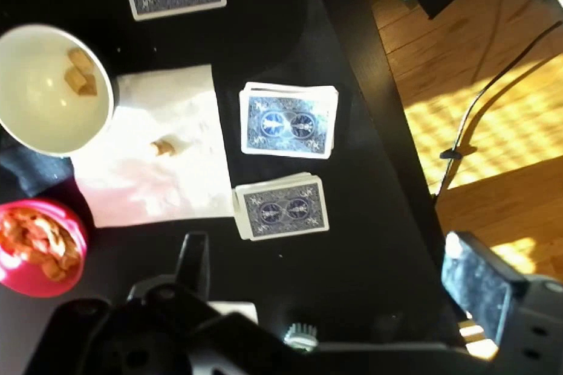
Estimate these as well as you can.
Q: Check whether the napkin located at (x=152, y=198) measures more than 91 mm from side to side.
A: yes
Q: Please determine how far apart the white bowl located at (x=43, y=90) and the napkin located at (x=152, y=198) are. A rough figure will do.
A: 154 mm
